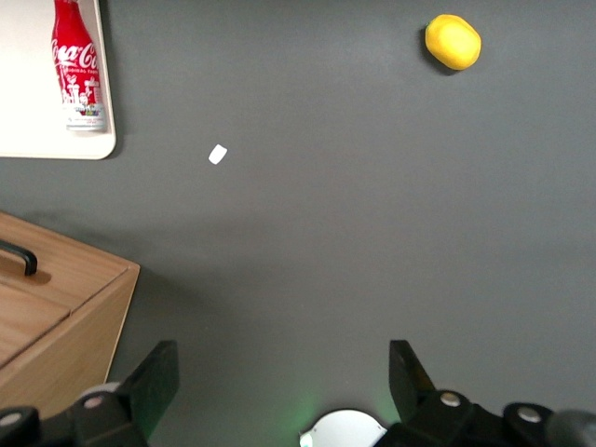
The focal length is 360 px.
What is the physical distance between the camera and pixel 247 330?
2.120 feet

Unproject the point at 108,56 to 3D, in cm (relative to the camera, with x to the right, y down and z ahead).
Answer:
(-28.4, -24.6, 52.0)

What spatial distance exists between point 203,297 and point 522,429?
0.595 m

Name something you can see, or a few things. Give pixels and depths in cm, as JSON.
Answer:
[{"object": "tray", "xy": [29, 112], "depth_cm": 54.2}]

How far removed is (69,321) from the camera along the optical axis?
17.04 inches

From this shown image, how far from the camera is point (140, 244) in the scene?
0.601 meters

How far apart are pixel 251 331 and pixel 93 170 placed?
377mm

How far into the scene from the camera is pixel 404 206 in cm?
57.6

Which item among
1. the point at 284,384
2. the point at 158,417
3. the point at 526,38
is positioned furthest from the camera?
the point at 284,384

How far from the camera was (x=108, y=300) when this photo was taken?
0.513 meters

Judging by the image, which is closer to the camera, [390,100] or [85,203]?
[390,100]

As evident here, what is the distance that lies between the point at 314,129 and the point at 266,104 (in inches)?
3.15

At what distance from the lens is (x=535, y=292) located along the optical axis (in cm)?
61.8

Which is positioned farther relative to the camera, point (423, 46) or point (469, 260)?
point (469, 260)

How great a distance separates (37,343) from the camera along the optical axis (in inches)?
15.28

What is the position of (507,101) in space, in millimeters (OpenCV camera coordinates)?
(304, -183, 528)

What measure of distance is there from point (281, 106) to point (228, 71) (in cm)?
9.2

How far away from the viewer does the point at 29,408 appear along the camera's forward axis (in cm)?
9.5
